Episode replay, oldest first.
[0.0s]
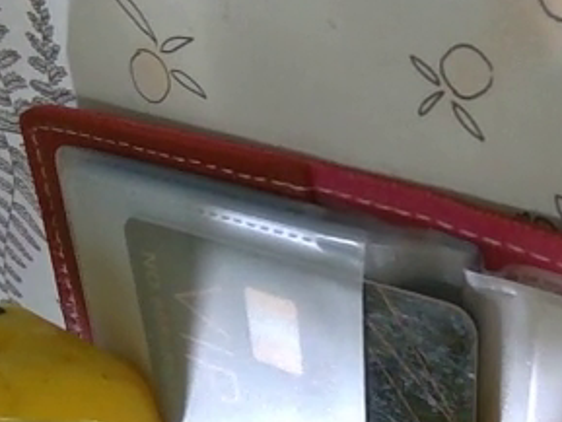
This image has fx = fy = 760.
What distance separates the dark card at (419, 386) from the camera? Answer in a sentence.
Along the camera's viewing axis, the dark card at (419, 386) is 8.6 centimetres out.

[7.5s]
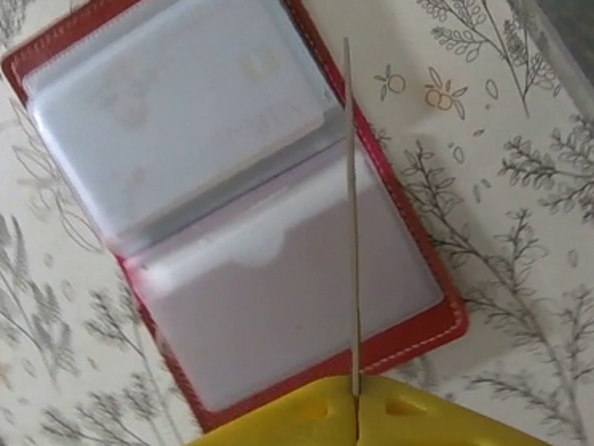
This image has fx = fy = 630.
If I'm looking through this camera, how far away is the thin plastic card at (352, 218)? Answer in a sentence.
From where the picture was taken, the thin plastic card at (352, 218) is about 20.4 centimetres away.

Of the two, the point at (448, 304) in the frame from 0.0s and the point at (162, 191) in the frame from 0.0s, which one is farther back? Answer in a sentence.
Between the point at (162, 191) in the frame from 0.0s and the point at (448, 304) in the frame from 0.0s, the one that lies farther from the camera is the point at (162, 191) in the frame from 0.0s.

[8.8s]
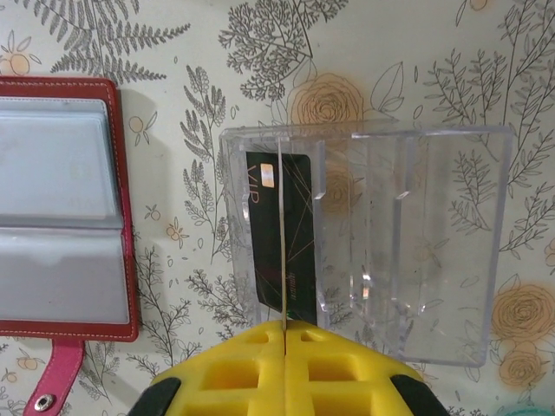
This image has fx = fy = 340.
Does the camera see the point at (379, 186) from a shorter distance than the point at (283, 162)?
no

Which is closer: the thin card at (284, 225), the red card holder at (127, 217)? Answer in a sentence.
Of the thin card at (284, 225) and the red card holder at (127, 217), the camera is closer to the thin card.

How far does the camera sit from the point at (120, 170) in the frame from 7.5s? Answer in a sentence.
Seen from the camera, the point at (120, 170) in the frame from 7.5s lies at a depth of 21.5 centimetres.

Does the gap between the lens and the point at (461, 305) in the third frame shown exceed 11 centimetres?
yes

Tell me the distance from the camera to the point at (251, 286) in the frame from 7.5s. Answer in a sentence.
The estimated depth of the point at (251, 286) in the frame from 7.5s from the camera is 21.7 centimetres.

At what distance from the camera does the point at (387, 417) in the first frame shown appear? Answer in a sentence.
In camera coordinates, the point at (387, 417) in the first frame shown has a depth of 9.2 centimetres.

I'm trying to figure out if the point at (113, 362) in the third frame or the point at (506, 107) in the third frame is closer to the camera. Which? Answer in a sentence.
Between the point at (113, 362) in the third frame and the point at (506, 107) in the third frame, the one closer to the camera is the point at (506, 107) in the third frame.

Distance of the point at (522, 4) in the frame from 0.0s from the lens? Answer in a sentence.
The depth of the point at (522, 4) in the frame from 0.0s is 7.0 centimetres.

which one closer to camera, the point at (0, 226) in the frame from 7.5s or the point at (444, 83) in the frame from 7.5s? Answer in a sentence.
Of the point at (0, 226) in the frame from 7.5s and the point at (444, 83) in the frame from 7.5s, the lower depth value goes to the point at (444, 83) in the frame from 7.5s.

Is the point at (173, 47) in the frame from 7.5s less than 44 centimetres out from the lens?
yes

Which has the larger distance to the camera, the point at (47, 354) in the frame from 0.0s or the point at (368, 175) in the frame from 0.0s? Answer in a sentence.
As for the point at (47, 354) in the frame from 0.0s and the point at (368, 175) in the frame from 0.0s, the farther away is the point at (47, 354) in the frame from 0.0s.

